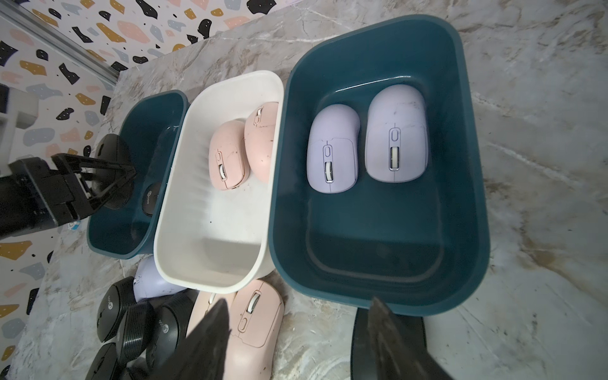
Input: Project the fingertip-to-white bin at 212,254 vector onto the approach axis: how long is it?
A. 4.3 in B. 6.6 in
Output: B.
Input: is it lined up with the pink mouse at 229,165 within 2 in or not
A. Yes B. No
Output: B.
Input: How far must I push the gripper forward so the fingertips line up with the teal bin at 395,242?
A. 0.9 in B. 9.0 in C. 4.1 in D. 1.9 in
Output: C.
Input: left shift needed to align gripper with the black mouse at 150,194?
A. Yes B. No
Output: A.
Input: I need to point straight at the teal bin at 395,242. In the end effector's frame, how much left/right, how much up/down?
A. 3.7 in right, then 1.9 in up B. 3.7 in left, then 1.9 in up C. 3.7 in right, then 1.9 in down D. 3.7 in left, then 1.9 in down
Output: C.
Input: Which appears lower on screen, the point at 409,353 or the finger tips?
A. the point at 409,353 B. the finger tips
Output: A.
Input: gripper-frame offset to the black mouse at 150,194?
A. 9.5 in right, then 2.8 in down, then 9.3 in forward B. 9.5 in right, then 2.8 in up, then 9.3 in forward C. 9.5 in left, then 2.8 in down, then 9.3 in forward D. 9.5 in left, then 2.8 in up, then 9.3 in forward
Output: C.
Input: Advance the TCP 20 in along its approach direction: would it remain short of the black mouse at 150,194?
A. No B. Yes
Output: A.
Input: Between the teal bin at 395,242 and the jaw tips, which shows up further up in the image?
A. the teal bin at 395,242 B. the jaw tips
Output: A.
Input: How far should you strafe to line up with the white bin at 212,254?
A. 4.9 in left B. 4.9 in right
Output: A.
